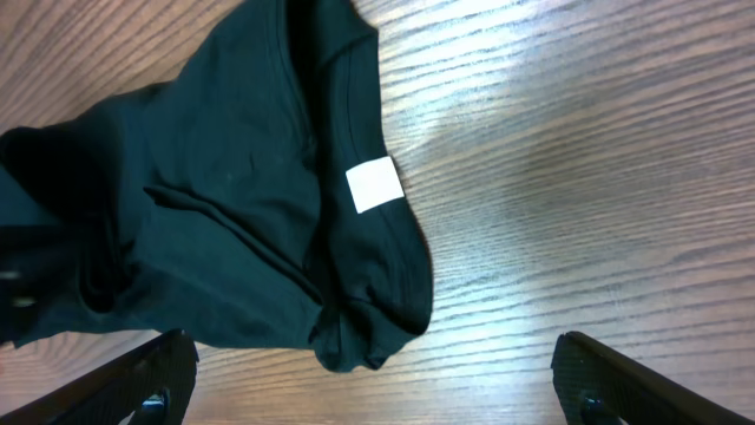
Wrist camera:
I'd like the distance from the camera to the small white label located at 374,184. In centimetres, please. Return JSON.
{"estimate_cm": 23.2}
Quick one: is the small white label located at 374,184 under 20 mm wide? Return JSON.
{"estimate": false}
